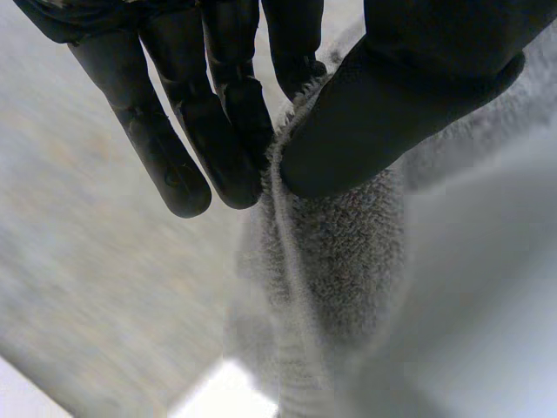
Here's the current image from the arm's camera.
### Which object lies further away from the lens, the point at 251,389 or the point at 76,241?
the point at 76,241

### How far apart, point to point, are the point at 110,202 and the point at 230,258?
0.219 metres

### what is distance of the point at 165,321 to the camera
0.580 metres

### Depth reading at the point at 204,317?
0.596 metres

### How far away does the point at 230,258 sit from the point where this was shot?
0.608 metres

### How far back from the lens is the point at 184,280?
0.588 metres

### What is the depth value of the point at 110,202?
0.561 metres

